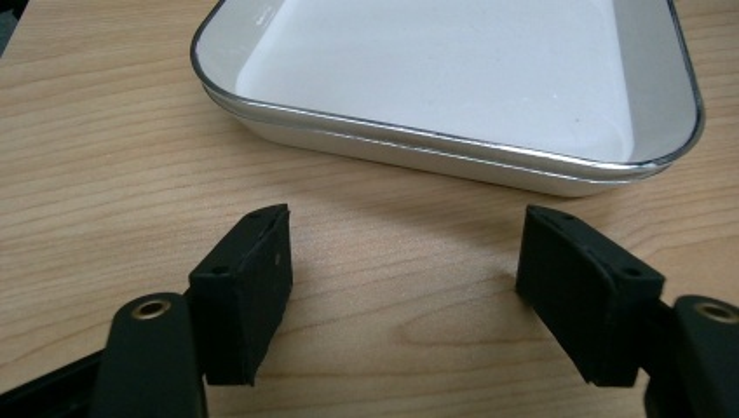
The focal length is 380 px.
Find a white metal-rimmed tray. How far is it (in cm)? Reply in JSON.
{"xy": [452, 79], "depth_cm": 14.8}
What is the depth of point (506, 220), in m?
0.124
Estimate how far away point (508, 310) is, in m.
0.110
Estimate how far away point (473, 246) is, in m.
0.119
